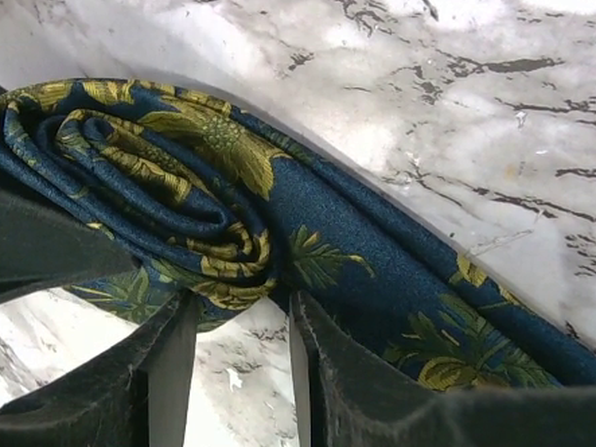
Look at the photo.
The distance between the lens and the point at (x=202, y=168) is one hundred forty millimetres.
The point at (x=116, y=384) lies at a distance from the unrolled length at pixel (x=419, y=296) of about seventy-three millimetres.
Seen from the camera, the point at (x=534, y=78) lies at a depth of one hundred seven millimetres.
